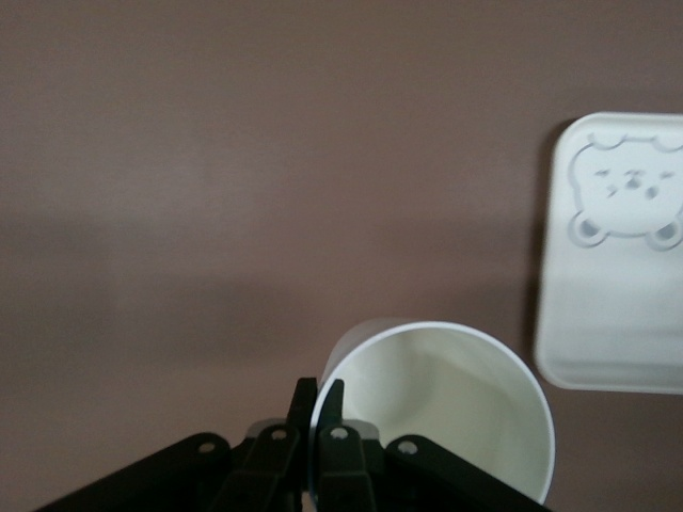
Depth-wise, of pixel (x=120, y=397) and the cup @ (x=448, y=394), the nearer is the cup @ (x=448, y=394).
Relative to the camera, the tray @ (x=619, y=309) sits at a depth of 34.1cm.
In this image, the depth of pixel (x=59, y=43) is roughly 33.0cm.
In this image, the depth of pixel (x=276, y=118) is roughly 33.3cm.
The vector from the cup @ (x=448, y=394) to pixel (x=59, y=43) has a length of 39.1cm.
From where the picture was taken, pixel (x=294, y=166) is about 33.7cm away.
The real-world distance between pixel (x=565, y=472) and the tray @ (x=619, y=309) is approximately 15.1cm.
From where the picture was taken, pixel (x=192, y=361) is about 35.9cm away.
